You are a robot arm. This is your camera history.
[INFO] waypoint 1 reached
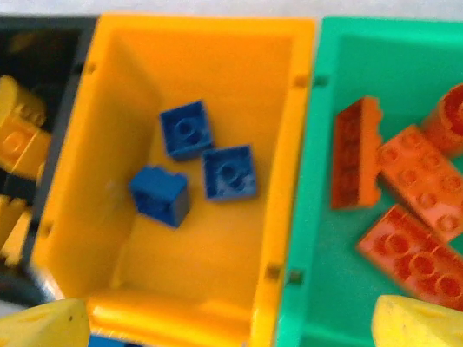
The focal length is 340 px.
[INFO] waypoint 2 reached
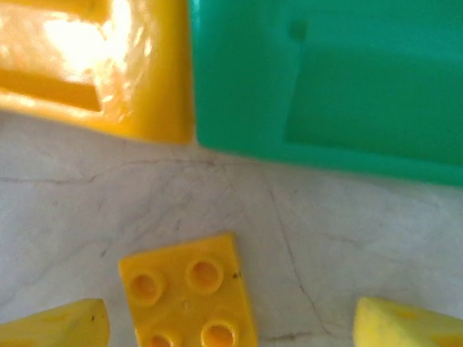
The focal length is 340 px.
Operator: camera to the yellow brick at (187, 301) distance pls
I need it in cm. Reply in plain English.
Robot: The z-distance from the camera to the yellow brick at (187, 301) is 8.6 cm.
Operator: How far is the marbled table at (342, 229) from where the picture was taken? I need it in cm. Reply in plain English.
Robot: Measured from the camera, the marbled table at (342, 229) is 9.3 cm away.
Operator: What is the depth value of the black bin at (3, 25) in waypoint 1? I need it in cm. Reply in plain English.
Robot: Seen from the camera, the black bin at (3, 25) in waypoint 1 lies at a depth of 21.2 cm.
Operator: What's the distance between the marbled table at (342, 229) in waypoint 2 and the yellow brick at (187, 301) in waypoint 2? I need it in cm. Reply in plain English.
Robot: The segment joining the marbled table at (342, 229) in waypoint 2 and the yellow brick at (187, 301) in waypoint 2 has a length of 4.6 cm.
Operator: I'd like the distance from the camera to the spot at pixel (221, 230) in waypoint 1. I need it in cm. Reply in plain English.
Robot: The image puts the spot at pixel (221, 230) in waypoint 1 at a depth of 22.7 cm.
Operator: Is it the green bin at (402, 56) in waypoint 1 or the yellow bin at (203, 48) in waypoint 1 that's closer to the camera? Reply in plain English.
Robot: Comparing how far the green bin at (402, 56) in waypoint 1 and the yellow bin at (203, 48) in waypoint 1 are from the camera, the nearer is the green bin.
